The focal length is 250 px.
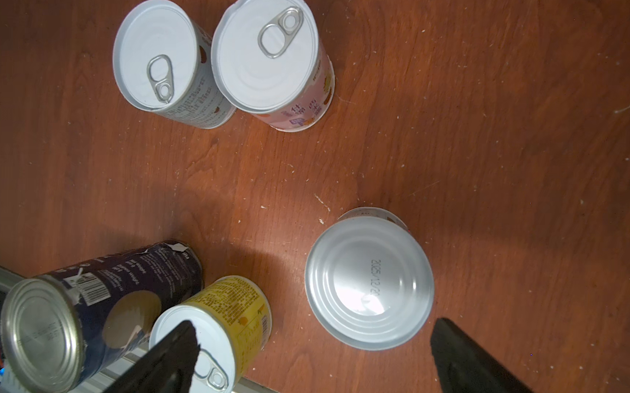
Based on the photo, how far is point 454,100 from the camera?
0.609ft

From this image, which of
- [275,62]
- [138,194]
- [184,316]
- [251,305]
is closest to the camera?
[275,62]

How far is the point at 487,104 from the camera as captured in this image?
181 millimetres

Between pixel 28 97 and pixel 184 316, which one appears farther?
pixel 28 97

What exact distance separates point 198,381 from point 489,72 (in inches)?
11.86

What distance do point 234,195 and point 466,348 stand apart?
20.7 cm

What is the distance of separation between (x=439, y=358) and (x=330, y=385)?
16.7 centimetres

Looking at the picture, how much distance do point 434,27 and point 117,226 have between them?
35.9 cm

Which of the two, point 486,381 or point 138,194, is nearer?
point 486,381

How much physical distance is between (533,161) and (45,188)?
504 mm

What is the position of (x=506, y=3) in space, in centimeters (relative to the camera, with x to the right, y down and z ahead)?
(13.7, -13.0, 17.5)

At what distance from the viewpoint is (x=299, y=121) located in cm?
19.3

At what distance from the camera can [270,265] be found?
0.753 feet

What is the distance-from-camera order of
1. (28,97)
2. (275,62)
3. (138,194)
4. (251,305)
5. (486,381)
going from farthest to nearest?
(28,97), (138,194), (251,305), (275,62), (486,381)

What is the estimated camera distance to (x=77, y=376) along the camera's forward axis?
150 millimetres

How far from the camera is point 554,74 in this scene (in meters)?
0.17

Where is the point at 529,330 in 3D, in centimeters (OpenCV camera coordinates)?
(15.6, 9.1, 18.1)

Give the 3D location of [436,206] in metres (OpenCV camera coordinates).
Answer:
(0.094, 0.007, 0.192)

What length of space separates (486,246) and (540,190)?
0.168ft

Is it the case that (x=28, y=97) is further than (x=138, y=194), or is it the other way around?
(x=28, y=97)

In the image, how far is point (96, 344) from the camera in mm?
153

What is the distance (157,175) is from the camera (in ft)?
0.84

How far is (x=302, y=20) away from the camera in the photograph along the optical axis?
0.495ft
